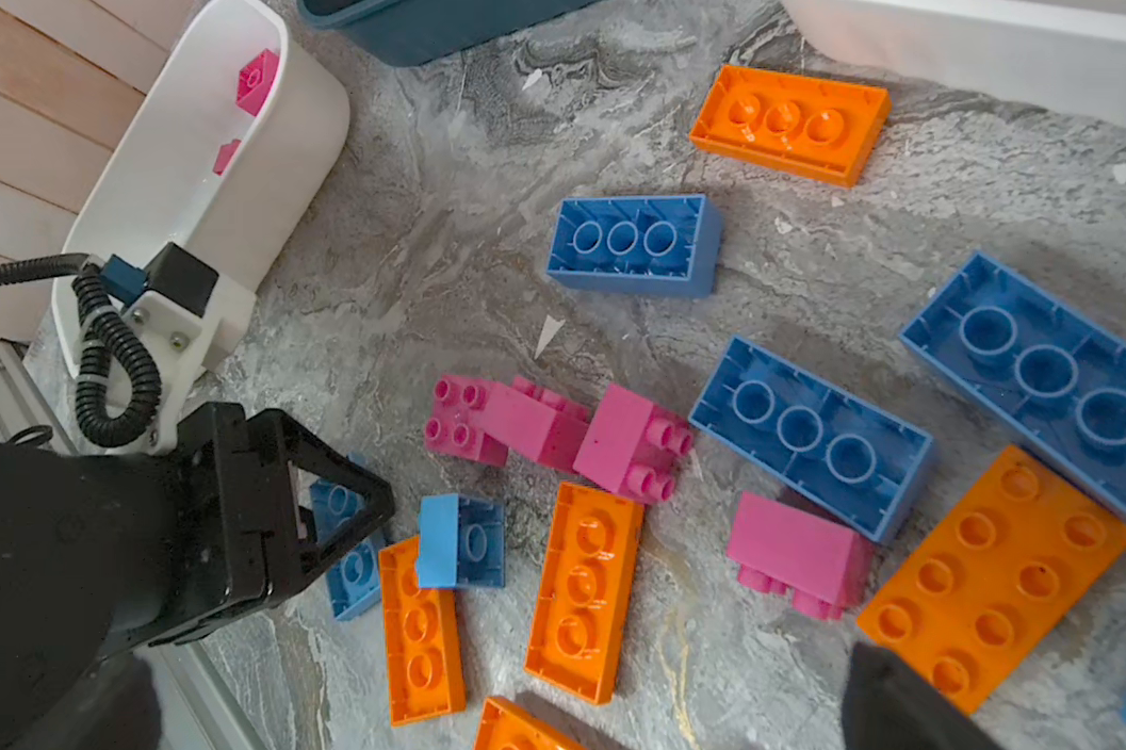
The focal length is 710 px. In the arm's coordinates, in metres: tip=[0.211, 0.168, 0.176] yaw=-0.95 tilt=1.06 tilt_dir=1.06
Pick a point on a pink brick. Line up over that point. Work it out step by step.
Pink brick: pixel (801, 555)
Where the gripper would land: (819, 664)
Gap right in the image: about 0.008 m (measured parallel to the ground, though from here the point appears left of the landing spot)
Gap up in the image: about 0.025 m
Image right, in the arm's axes = (cos(yaw), sin(yaw)) = (cos(-0.95), sin(-0.95)) = (0.582, -0.813)
Image up, in the arm's axes = (-sin(yaw), cos(yaw)) = (0.813, 0.582)
Move = gap right * image right + gap up * image up = 0.008 * (0.582, -0.813) + 0.025 * (0.813, 0.582) = (0.025, 0.008) m
Goal = tip + move = (0.211, 0.168) + (0.025, 0.008) = (0.236, 0.176) m
Length of the move = sqrt(0.025^2 + 0.008^2) = 0.026 m
Lined up already (within 0.02 m)? 0.026 >= 0.02, so no
